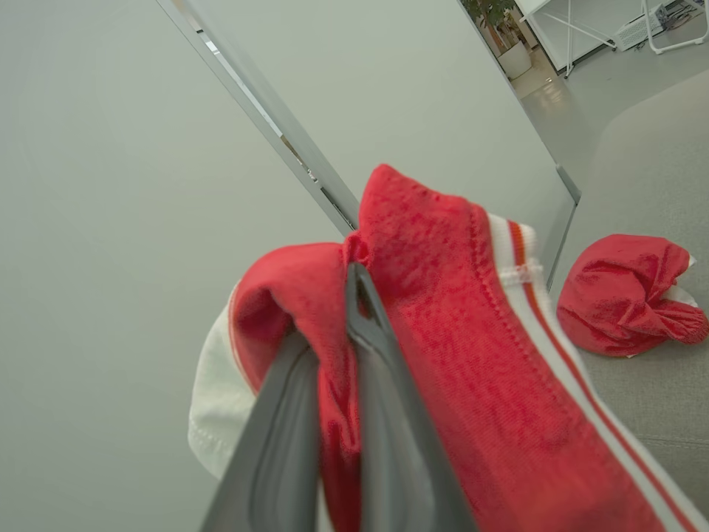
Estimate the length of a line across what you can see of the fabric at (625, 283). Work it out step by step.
Actual size ≈ 14.7 cm
Opposite edges: (616, 234), (639, 353)
Apparent size = √((639 - 616)² + (353 - 234)²) = 121 px
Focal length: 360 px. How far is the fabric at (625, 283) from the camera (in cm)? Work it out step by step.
Distance = focal length · actual size / apparent size = 360 · 14.7 / 121 = 43.7 cm
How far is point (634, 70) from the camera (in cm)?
248.7
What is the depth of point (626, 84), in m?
2.381
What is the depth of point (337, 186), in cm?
73.8
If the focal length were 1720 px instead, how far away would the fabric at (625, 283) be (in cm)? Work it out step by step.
Distance = focal length · actual size / apparent size = 1720 · 14.7 / 121 = 209.0 cm
